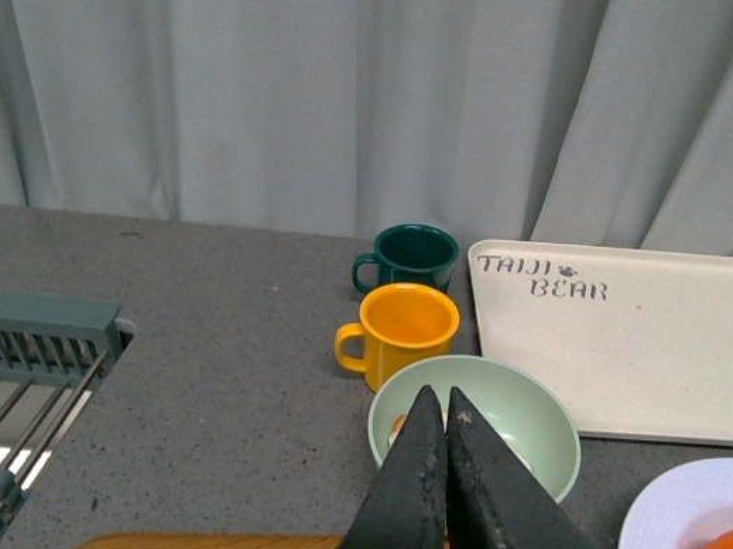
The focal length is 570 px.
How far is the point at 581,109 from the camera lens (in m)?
0.538

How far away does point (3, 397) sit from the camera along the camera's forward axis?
0.531 m

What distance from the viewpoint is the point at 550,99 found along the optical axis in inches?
21.89

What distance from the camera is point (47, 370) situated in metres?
0.559

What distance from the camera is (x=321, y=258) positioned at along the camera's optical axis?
626mm

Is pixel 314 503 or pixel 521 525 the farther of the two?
pixel 314 503

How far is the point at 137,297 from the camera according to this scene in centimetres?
55.9

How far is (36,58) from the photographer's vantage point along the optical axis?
57.1cm

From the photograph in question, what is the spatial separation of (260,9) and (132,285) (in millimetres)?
295

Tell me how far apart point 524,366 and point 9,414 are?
1.534 ft

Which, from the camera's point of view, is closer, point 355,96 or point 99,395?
point 99,395

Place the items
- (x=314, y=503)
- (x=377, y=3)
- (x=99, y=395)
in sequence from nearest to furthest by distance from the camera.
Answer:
(x=314, y=503) → (x=99, y=395) → (x=377, y=3)

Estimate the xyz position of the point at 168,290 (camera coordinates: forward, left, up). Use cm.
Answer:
(57.1, 19.9, -1.6)

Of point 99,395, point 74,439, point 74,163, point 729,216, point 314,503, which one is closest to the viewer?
point 314,503

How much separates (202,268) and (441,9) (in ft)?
1.139

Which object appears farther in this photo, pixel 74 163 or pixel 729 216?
pixel 74 163

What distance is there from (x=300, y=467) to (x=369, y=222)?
1.090 feet

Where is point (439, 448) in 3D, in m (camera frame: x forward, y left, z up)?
(0.080, -0.011, -0.025)

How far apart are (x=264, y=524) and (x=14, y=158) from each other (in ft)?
1.842

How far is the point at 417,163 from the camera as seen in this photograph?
1.989 ft

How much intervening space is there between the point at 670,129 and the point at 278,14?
0.397 meters

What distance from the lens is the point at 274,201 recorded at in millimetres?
651

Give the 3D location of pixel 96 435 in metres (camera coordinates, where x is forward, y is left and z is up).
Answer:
(0.414, 0.200, -0.119)
